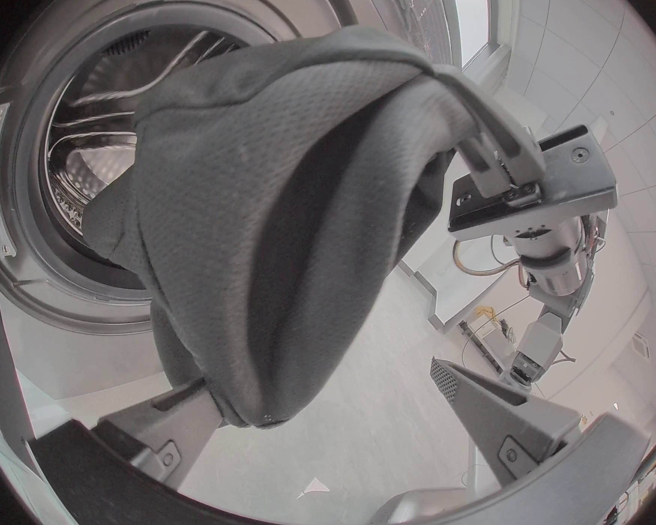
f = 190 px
Is point (334, 406) nearer to the point the photo was taken from than point (491, 328)? (Y/N)
Y.
how far away is point (430, 417) from the camera in this shot
(in centimeters)
71.4 cm.
Tell me the distance from the viewpoint to point (461, 292). (in centimeters)
160.4 cm.
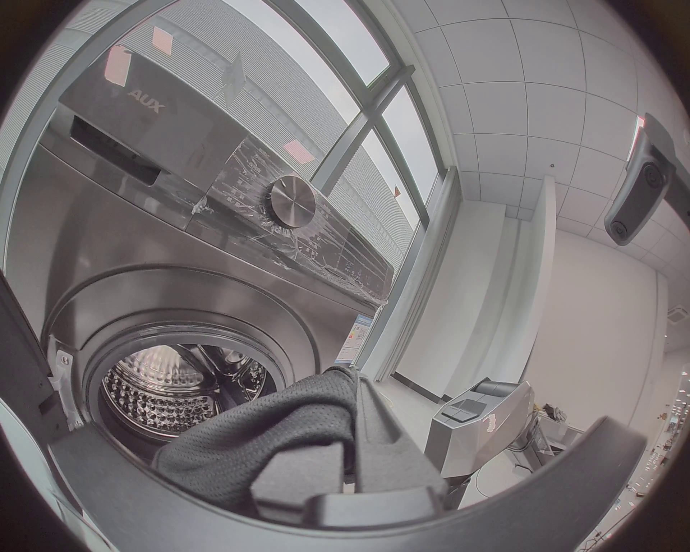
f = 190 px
Is point (362, 153) nearer to the point the photo was taken from than point (293, 345)? (Y/N)
N.
how far away is point (422, 207) from the camera in this shot
(in centimeters)
193.2 cm.
Tell me the distance from the viewpoint to point (487, 260). (in centimeters)
203.7 cm.
